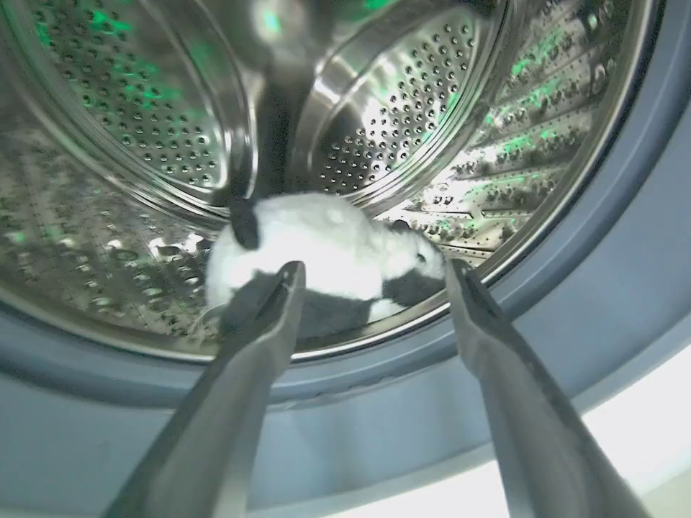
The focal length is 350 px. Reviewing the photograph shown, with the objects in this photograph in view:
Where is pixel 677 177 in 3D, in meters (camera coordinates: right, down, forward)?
(0.140, -0.035, 0.131)

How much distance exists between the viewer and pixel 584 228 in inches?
6.79

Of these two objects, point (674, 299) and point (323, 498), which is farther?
point (323, 498)

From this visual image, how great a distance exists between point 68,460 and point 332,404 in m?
0.12

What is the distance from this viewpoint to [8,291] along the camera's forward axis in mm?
153

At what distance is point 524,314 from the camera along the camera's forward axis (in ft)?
0.62

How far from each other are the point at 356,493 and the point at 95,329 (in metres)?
0.15

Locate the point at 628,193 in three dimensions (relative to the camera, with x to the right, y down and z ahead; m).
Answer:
(0.138, -0.032, 0.156)

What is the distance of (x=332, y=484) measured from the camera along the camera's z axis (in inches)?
6.54

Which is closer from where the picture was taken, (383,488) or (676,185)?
(676,185)

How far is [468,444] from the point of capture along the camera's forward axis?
6.48 inches

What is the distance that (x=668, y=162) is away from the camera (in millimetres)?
134

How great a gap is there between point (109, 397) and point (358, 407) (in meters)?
0.12

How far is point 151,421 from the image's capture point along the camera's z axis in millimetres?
168

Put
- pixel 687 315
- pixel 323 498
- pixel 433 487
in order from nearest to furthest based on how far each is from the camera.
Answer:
1. pixel 687 315
2. pixel 323 498
3. pixel 433 487

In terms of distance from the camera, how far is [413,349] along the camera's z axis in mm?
218

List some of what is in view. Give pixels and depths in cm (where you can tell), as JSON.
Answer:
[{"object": "grey door seal", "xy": [647, 216], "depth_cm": 14.3}, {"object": "panda soft toy", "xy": [330, 247]}]

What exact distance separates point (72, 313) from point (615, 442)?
0.28m
